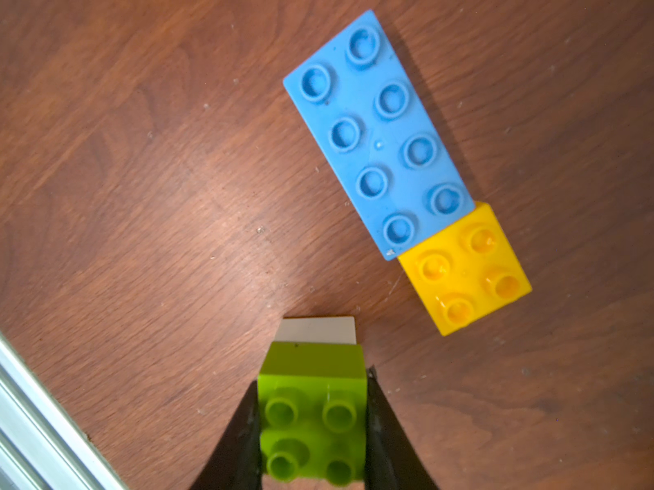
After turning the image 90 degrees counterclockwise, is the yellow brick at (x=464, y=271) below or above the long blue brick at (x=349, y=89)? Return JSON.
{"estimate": "above"}
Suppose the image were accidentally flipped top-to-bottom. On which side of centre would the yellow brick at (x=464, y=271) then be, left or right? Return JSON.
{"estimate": "right"}
